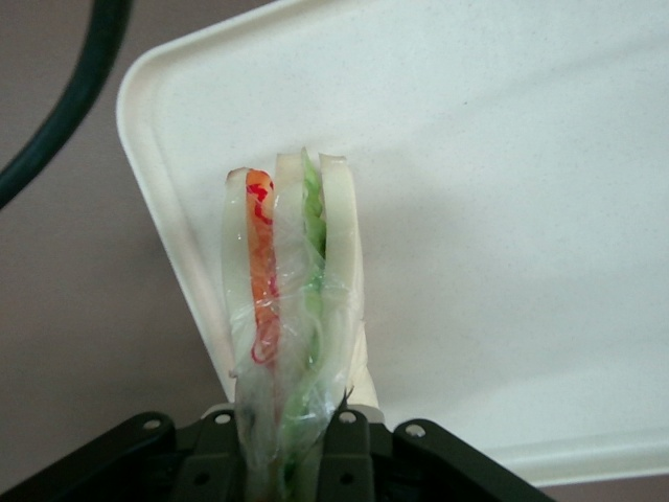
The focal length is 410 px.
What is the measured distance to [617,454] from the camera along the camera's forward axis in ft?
0.72

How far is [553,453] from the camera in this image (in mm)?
227

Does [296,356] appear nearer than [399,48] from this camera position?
Yes

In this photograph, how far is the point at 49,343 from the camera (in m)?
0.25

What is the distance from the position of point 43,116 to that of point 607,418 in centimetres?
33.6

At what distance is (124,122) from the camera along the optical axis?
0.625 feet

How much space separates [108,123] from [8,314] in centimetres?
14.1

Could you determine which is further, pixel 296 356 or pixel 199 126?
pixel 199 126

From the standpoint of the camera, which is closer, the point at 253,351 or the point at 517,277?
the point at 253,351

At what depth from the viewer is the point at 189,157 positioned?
0.20 meters

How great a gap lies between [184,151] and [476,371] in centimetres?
18.8

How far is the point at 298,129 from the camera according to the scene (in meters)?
0.19

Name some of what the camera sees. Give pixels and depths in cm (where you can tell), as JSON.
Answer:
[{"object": "clear-wrapped sandwich", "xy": [291, 314]}, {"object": "tray", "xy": [502, 209], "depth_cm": 18.9}]

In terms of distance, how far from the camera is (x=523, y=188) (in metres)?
0.18

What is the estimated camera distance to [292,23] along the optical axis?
0.576 ft

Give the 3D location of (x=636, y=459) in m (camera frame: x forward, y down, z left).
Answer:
(0.219, 0.110, -0.162)

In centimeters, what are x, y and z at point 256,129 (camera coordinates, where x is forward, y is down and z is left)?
(19.1, -6.0, 3.8)

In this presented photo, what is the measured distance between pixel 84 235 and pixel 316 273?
0.16 metres
